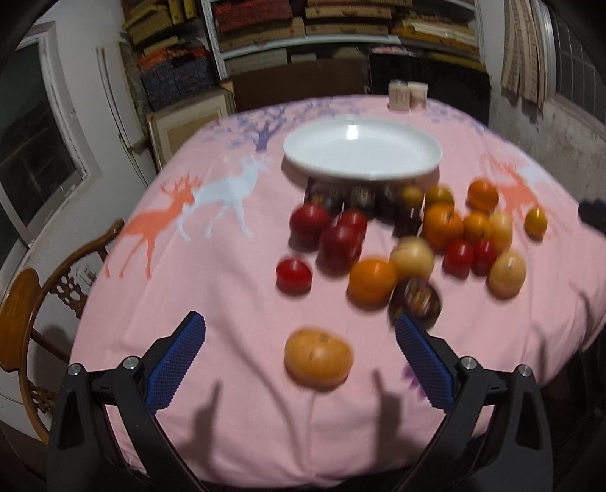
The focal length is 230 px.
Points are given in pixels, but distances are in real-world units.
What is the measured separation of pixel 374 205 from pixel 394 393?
187 millimetres

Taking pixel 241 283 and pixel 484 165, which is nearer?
pixel 241 283

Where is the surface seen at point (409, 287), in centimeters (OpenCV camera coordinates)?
(8.3, 2.9, 16.1)

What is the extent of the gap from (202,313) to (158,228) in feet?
0.58

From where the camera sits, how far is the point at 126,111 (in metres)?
1.02

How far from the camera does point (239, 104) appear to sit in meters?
1.25

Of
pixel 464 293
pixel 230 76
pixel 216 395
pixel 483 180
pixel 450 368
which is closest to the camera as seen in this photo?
pixel 450 368

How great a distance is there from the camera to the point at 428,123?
0.47m

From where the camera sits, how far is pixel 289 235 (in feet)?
0.83

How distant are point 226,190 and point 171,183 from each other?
5.49 inches

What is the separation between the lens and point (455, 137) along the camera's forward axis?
40.3cm

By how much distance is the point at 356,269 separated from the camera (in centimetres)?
17.7

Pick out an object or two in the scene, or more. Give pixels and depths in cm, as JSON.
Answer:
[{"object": "flattened orange persimmon-like fruit", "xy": [319, 357], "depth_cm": 12.3}]

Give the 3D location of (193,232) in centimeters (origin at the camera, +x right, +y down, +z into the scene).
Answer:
(-13.5, -2.2, 27.6)

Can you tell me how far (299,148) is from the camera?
0.37 m

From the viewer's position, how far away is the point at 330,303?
18.9 cm

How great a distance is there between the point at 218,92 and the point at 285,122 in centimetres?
100.4

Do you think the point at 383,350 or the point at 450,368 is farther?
the point at 383,350
